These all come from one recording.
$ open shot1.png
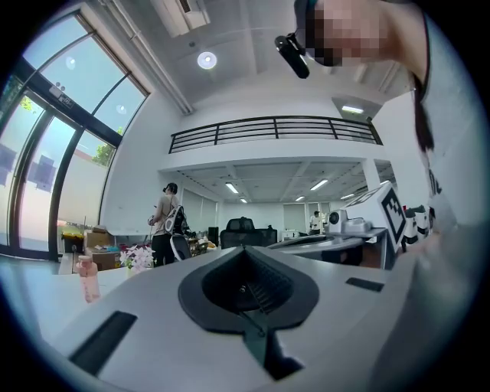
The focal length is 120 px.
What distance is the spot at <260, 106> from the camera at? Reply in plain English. Relative to the camera, the spot at <260, 106> sits at a depth of 2.71 meters.
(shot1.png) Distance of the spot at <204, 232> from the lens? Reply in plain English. The z-distance from the camera to the spot at <204, 232> is 4.91 meters.
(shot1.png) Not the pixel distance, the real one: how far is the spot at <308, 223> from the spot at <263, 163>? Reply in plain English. The spot at <308, 223> and the spot at <263, 163> sit about 4.30 meters from each other.
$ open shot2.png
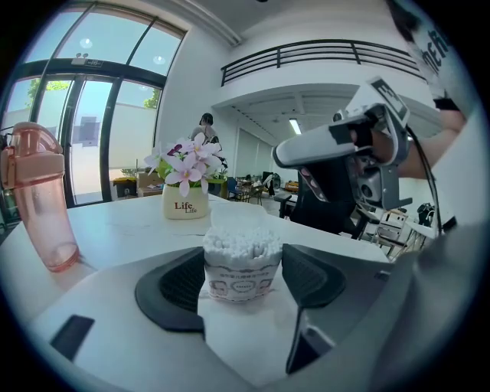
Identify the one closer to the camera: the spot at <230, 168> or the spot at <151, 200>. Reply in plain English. Of the spot at <230, 168> and the spot at <151, 200>, the camera is closer to the spot at <151, 200>.
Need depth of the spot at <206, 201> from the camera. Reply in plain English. The spot at <206, 201> sits 0.28 meters from the camera.
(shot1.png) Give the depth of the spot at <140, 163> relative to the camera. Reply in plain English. The image puts the spot at <140, 163> at a depth of 2.07 meters.
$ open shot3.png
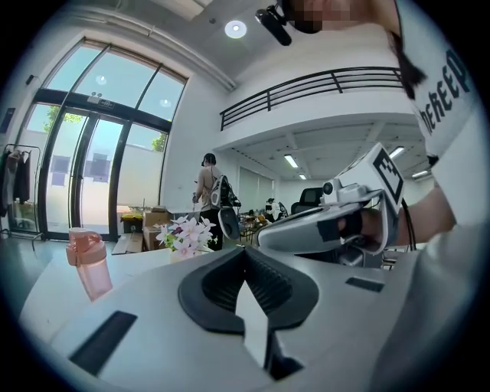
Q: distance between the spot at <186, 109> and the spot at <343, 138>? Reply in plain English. The segment joining the spot at <186, 109> and the spot at <343, 138> has a length of 3.69 meters.
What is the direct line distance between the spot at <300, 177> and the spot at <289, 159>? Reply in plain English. The distance from the spot at <300, 177> to the spot at <289, 159> is 2.31 meters.
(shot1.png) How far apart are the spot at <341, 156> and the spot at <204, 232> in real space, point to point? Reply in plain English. The direct distance between the spot at <341, 156> and the spot at <204, 232> works out to 5.42 meters.
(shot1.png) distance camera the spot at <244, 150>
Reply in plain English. The range from the camera to the spot at <244, 150> is 2.20 meters.
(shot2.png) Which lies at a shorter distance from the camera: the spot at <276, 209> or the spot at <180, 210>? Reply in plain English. Depth-wise, of the spot at <276, 209> and the spot at <180, 210>, the nearer is the spot at <180, 210>.
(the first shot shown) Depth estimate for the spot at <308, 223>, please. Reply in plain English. Looking through the camera, the spot at <308, 223> is about 5.20 meters away.
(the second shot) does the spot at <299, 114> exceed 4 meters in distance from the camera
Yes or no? no
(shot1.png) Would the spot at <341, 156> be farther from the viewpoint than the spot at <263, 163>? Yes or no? no
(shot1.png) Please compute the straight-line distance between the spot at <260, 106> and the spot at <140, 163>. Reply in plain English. A straight line from the spot at <260, 106> to the spot at <140, 163> would be 3.33 meters long.
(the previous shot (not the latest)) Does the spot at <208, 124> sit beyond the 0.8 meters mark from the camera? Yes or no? yes
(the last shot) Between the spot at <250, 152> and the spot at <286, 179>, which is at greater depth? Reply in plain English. Between the spot at <286, 179> and the spot at <250, 152>, the one that lies farther from the camera is the spot at <286, 179>.
